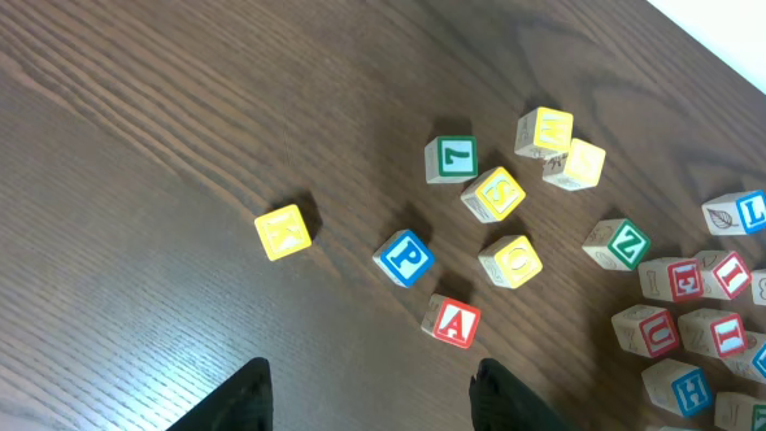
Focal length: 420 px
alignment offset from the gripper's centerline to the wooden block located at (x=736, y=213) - 11.9 inches right, then 2.5 inches down
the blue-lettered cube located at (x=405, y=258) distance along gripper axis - 7.4 inches
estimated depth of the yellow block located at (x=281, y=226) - 11.1 inches
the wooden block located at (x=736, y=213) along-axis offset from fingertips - 9.7 inches
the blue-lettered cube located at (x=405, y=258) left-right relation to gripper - Right
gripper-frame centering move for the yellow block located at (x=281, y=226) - 2.3 inches left, then 1.9 inches down
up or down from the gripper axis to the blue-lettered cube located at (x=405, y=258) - Down
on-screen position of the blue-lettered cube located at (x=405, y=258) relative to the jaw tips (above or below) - Above
